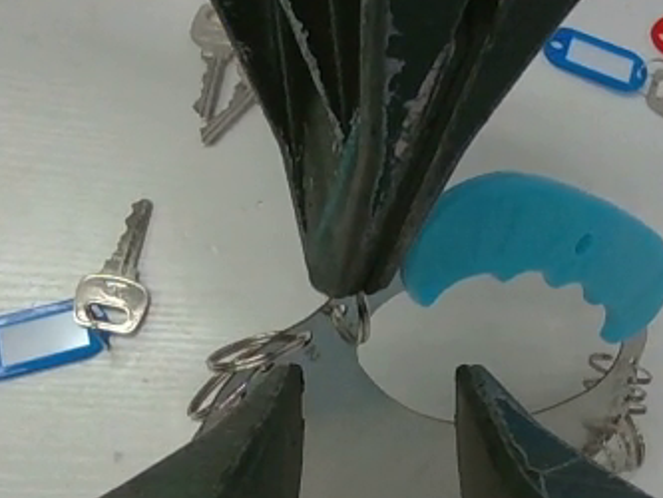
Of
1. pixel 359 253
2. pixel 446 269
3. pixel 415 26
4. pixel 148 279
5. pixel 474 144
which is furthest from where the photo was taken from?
pixel 474 144

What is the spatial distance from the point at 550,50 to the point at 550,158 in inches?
2.04

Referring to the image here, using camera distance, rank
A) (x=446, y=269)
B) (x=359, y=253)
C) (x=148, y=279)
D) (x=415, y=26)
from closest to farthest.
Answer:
(x=415, y=26) < (x=359, y=253) < (x=446, y=269) < (x=148, y=279)

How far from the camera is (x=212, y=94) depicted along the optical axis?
1.038 feet

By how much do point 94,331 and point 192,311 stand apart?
0.111 feet

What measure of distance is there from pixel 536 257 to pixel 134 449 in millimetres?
156

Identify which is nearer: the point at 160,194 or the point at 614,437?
the point at 614,437

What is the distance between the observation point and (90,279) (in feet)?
0.932

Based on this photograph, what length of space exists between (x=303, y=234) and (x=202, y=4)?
21.5 cm

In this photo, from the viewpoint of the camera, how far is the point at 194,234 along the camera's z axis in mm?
296

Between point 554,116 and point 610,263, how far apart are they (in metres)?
0.146

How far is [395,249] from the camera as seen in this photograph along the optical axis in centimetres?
13.7

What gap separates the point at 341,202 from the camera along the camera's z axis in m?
0.129

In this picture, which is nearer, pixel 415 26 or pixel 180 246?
pixel 415 26

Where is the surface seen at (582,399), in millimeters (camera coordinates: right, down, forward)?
(91, 55, 274)

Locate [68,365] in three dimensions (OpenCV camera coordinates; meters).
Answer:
(-0.090, 0.041, 0.274)

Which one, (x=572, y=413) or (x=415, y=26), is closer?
(x=415, y=26)

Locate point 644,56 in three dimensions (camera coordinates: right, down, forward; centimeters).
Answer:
(14.2, -8.7, 34.7)

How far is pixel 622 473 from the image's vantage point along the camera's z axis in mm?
278

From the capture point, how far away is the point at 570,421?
0.272 meters

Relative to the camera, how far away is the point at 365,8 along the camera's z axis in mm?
96

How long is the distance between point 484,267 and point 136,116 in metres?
0.180

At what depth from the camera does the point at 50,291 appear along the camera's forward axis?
11.13 inches
